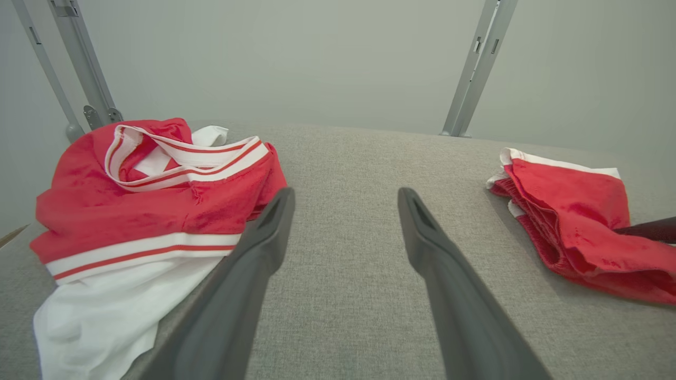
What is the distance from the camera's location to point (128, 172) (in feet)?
0.84

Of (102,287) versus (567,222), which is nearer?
(102,287)

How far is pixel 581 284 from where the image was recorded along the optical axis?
21.2 cm

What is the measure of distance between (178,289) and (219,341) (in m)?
0.15

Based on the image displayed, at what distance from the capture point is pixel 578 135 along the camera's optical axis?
0.79 m

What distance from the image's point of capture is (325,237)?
235 mm

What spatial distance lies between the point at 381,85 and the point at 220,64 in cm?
43.0

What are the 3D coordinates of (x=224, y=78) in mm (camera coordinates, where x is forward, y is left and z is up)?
(690, 307, 278)

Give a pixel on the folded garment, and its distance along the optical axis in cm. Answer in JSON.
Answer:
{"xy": [570, 210], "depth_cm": 22.8}

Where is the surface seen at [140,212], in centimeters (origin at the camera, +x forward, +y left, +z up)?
(18.4, 14.4, -2.2)

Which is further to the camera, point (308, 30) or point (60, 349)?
point (308, 30)

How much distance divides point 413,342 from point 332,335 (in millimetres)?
55

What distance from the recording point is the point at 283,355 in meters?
0.16

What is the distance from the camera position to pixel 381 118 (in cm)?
76.1

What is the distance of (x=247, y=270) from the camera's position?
0.07 meters

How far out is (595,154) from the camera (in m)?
0.46

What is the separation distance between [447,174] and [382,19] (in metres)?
0.48

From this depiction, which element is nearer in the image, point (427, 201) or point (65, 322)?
point (65, 322)
